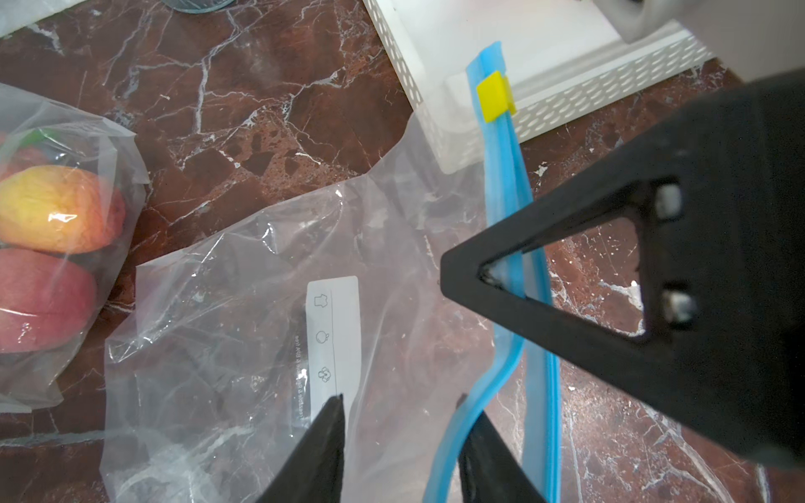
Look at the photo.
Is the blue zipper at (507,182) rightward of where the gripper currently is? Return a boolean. true
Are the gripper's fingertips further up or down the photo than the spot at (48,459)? In the photo, the gripper's fingertips appear further up.
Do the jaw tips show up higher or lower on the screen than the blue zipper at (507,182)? The jaw tips are lower in the picture.
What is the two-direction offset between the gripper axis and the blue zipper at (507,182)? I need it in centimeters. Move 3.8 centimeters to the right and 6.3 centimeters up.
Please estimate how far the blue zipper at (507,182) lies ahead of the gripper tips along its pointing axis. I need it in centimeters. 3.7 centimeters from the fingertips.
